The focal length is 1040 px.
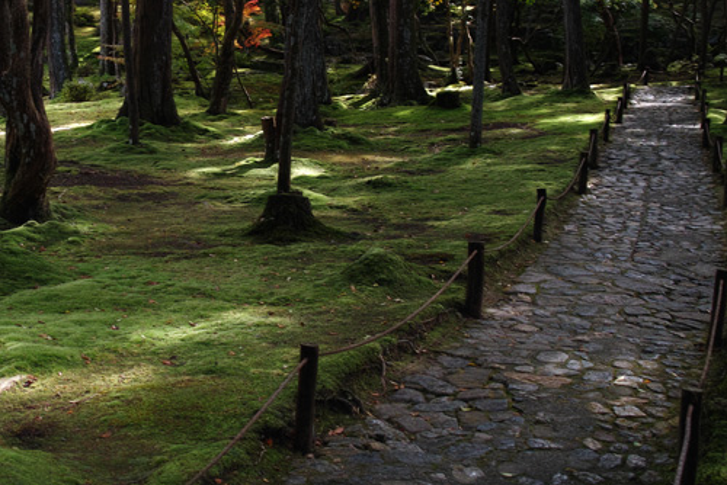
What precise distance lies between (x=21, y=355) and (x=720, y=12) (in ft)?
121

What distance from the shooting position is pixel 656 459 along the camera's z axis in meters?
6.30

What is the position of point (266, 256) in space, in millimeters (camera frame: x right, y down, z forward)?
(-972, 133, 10330)

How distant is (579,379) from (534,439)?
3.78ft

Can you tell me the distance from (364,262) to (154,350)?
250 centimetres

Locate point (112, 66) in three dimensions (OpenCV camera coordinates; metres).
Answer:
(-7.65, -5.38, 30.72)

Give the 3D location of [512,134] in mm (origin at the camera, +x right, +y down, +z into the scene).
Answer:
(2724, -2078, 20255)

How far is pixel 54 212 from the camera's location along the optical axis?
1171 centimetres

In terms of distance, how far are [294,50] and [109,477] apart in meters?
5.90

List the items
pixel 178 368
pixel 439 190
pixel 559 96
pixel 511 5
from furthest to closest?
1. pixel 511 5
2. pixel 559 96
3. pixel 439 190
4. pixel 178 368

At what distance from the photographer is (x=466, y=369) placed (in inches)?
301

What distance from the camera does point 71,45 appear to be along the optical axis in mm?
30858

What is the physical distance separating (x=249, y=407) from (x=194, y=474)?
0.97 metres

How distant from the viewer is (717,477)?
582cm

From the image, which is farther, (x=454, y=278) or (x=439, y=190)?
(x=439, y=190)

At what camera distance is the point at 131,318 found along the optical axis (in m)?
8.27

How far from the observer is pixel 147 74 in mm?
18411

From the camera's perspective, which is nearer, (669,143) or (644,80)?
(669,143)

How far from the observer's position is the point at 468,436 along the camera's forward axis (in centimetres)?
650

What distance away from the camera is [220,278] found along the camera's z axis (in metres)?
9.59

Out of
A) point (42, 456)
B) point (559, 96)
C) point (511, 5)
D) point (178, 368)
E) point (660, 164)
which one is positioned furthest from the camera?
point (511, 5)

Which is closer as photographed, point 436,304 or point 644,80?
point 436,304

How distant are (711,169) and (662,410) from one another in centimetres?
1038
